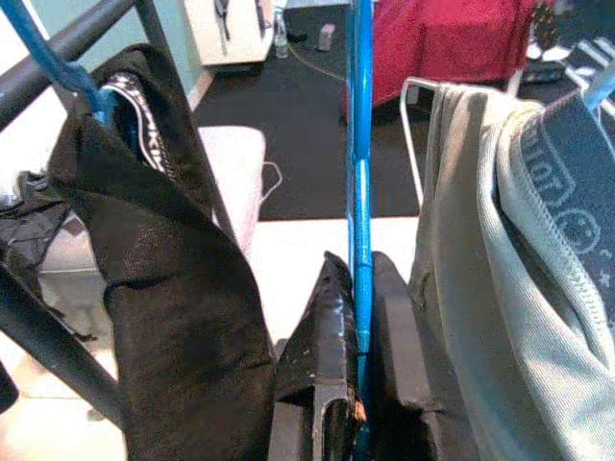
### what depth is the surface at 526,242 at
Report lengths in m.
Maybe 0.128 meters.

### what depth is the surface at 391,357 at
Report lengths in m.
Maybe 0.066 meters.

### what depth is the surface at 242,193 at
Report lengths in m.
Maybe 0.895 meters.

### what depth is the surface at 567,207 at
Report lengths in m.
Maybe 0.119 meters.

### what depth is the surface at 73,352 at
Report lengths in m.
Maybe 0.206 meters.

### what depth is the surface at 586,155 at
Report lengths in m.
Maybe 0.116 meters.

